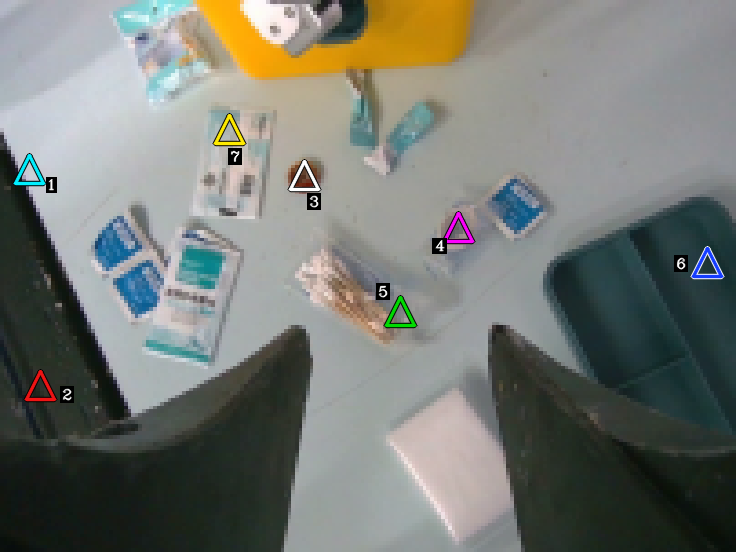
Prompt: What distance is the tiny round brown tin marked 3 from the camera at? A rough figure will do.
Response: 17 inches.

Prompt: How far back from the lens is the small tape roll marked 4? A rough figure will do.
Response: 16 inches.

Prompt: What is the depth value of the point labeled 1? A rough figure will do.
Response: 19 inches.

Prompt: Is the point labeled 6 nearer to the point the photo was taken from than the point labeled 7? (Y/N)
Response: Y.

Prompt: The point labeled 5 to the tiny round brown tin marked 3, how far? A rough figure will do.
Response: 6 inches.

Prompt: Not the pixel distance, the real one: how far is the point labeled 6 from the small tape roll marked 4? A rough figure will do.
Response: 8 inches.

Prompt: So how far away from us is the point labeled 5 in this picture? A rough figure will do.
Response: 16 inches.

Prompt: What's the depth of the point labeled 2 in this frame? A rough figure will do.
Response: 17 inches.

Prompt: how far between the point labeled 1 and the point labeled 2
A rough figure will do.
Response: 8 inches.

